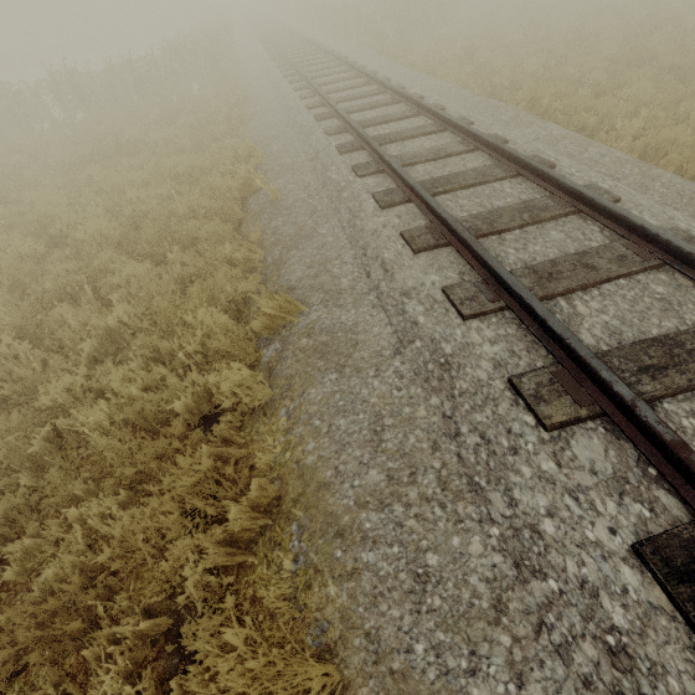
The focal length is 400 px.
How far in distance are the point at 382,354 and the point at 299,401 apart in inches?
33.1

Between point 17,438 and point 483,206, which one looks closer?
point 17,438

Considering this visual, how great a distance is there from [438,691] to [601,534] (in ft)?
3.77

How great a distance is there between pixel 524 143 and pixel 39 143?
45.7 ft

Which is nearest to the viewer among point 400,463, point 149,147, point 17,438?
point 400,463

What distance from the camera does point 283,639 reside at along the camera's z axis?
2365mm

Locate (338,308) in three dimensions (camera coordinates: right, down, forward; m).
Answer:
(-0.09, -0.40, 4.11)

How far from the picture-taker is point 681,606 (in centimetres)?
180

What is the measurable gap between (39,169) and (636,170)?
13.8 metres

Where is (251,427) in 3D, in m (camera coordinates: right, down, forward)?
(-0.88, 0.74, 3.66)

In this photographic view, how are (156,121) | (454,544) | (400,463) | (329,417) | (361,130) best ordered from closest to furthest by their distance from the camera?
1. (454,544)
2. (400,463)
3. (329,417)
4. (361,130)
5. (156,121)

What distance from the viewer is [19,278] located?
5820 mm

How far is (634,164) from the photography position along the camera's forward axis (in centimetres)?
553

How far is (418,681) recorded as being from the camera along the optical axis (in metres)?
1.91

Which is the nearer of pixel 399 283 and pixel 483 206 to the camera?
pixel 399 283

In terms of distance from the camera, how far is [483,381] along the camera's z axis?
2.97 metres

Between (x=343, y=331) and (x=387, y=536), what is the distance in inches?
76.6

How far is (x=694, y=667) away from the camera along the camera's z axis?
66.6 inches

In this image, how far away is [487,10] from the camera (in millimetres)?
19691

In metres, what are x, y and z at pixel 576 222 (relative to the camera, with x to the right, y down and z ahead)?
(2.53, -1.38, 4.37)
